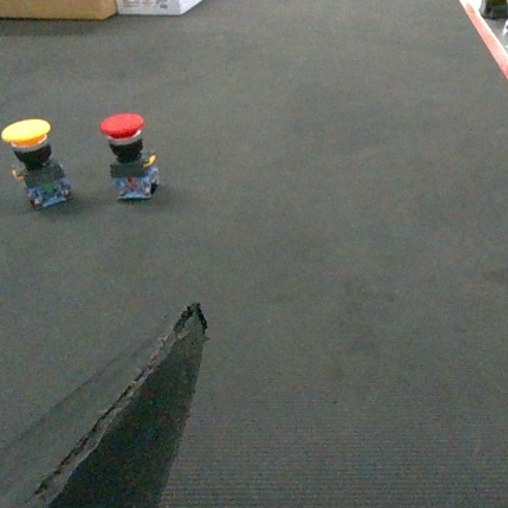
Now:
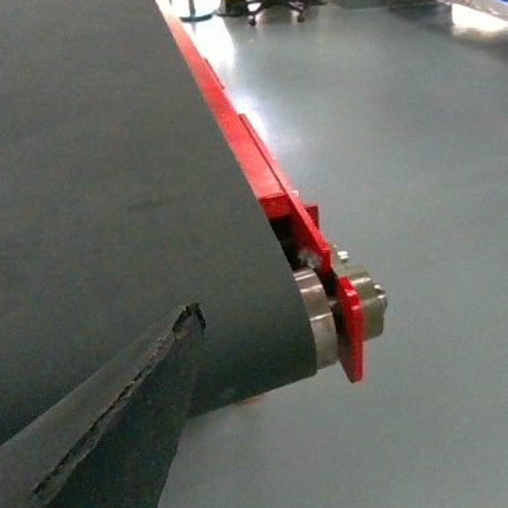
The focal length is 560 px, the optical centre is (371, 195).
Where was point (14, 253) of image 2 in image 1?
[369, 305]
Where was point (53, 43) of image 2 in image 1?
[370, 43]
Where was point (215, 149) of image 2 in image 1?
out of view
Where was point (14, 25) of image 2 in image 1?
[333, 19]
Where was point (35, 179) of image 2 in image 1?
[377, 207]
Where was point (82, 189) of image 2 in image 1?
[428, 232]
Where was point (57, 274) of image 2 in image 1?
[420, 350]
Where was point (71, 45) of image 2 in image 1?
[388, 47]
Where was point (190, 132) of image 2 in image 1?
out of view
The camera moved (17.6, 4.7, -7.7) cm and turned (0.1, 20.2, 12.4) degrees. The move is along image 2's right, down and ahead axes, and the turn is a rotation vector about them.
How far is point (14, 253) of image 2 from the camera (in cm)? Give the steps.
In image 1: (369, 305)
Lens distortion: small
With the camera's turn undone = (369, 305) rotated by (-0.1, -20.2, -12.4) degrees = (191, 333)
Disparity in x = 191 - 14 = 177 px
Pixels from centre = 191 - 371 = -180 px
Depth = (focal length · move right - pixels from centre · move ahead) / disparity = (560 · 17.6 - (-180) · (-7.7)) / 177 = (9856 - 1386) / 177 = 8470 / 177 = 47.9 cm
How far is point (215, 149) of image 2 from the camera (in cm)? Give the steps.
In image 1: out of view, so can't triangulate
Estimated depth ≈ 65.0 cm
